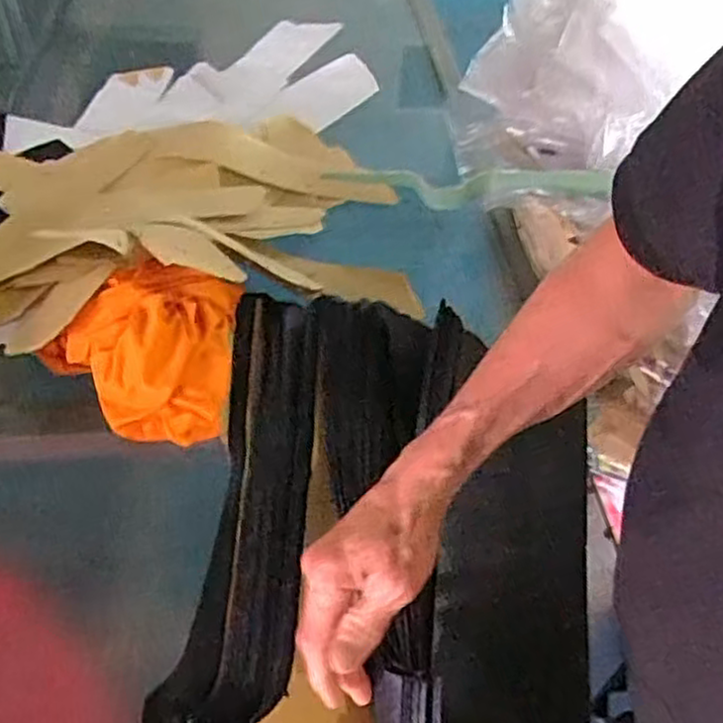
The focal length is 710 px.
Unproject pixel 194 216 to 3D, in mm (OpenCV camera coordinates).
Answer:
(-178, -154, 757)

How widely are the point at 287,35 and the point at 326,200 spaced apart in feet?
1.263

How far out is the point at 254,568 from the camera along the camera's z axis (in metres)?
0.532

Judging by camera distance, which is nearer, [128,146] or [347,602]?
[347,602]

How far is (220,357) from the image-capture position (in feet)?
2.023

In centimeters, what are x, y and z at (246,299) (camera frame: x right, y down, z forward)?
(-11.2, -6.0, 69.1)

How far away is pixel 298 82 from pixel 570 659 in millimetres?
822

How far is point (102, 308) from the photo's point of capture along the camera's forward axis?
1.997 ft

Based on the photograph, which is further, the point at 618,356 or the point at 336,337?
the point at 336,337

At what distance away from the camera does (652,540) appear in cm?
39.6

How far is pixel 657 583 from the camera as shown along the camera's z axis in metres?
0.383

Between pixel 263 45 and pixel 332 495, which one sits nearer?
pixel 332 495

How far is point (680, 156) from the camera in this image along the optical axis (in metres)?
0.352

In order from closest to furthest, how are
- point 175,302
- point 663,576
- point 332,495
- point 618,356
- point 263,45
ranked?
point 663,576
point 618,356
point 332,495
point 175,302
point 263,45

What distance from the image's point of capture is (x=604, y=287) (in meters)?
0.420

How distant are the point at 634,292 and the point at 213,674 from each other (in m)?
0.366

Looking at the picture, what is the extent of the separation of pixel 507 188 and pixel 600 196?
0.085 metres

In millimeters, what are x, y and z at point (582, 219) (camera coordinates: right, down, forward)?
(197, -126, 632)

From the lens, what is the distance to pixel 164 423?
0.606 metres

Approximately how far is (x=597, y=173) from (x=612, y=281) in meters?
0.269

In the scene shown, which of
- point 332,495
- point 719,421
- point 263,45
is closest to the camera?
point 719,421

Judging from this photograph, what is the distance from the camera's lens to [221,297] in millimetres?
651

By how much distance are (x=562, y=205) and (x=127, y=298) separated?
394 mm
